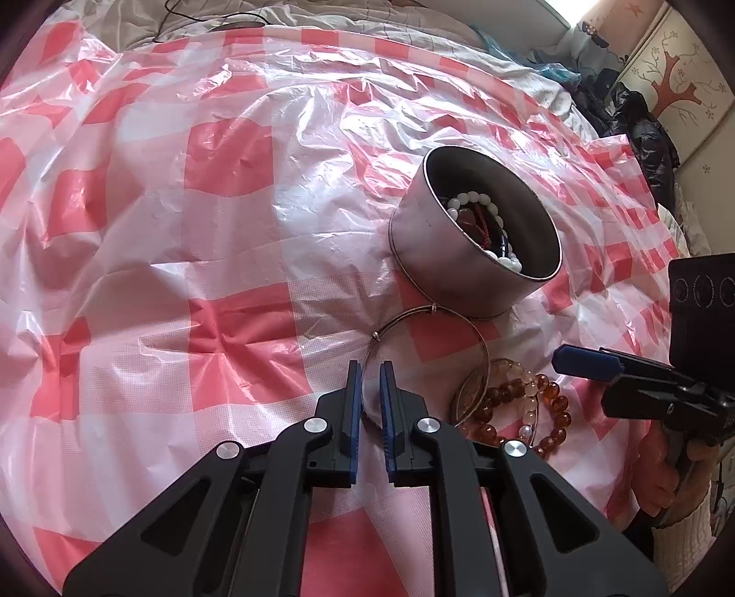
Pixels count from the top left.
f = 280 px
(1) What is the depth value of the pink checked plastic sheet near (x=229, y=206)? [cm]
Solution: 13.0
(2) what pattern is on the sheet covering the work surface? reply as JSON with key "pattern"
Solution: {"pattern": "checked"}
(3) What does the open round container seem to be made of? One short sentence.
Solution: It seems to be made of metal.
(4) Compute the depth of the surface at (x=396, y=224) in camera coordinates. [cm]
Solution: 15.6
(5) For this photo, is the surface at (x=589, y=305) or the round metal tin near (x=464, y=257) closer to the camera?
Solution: round metal tin near (x=464, y=257)
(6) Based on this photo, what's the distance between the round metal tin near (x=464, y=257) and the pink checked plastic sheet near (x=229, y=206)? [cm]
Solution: 12.0
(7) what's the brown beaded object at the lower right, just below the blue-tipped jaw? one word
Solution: bracelet
